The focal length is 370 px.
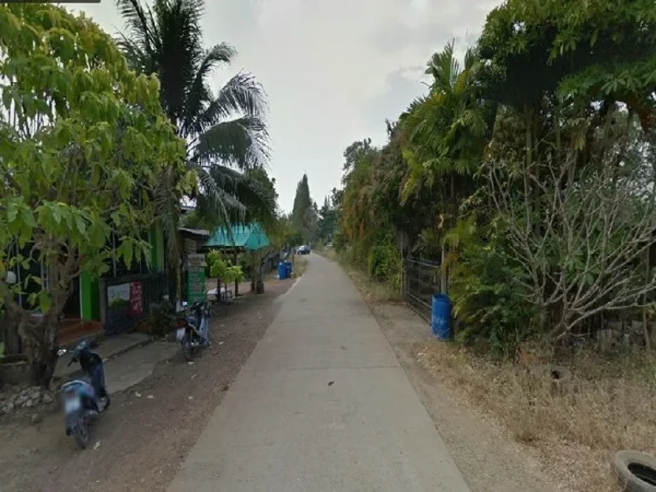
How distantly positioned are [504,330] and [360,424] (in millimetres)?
2918

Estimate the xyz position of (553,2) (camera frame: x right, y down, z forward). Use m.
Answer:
(2.69, -2.90, 4.41)

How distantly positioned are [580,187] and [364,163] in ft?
28.6

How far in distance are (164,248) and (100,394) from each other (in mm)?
5525

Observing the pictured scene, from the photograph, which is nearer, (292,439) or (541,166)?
(292,439)

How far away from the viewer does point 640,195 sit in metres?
4.91

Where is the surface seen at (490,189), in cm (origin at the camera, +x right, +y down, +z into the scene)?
(266, -93, 608)

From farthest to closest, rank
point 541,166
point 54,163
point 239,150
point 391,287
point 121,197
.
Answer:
point 391,287, point 239,150, point 541,166, point 121,197, point 54,163

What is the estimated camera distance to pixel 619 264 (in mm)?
5070

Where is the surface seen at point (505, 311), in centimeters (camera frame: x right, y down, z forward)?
(257, 94, 535)

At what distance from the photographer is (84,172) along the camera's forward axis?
4359 mm

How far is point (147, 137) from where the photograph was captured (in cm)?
388

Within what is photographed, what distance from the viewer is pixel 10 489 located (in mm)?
2949

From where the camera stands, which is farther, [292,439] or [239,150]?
[239,150]

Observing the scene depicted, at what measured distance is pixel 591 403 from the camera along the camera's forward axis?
12.5ft

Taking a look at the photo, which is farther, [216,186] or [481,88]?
[216,186]

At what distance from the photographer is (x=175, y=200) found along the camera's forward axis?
23.5 feet

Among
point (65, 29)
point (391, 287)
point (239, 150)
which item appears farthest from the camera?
point (391, 287)

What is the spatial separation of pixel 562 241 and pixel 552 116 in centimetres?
231

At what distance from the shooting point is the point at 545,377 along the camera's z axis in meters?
4.37

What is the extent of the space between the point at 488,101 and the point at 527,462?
536cm

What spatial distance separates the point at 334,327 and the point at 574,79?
612 centimetres

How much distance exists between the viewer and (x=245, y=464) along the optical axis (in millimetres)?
3133
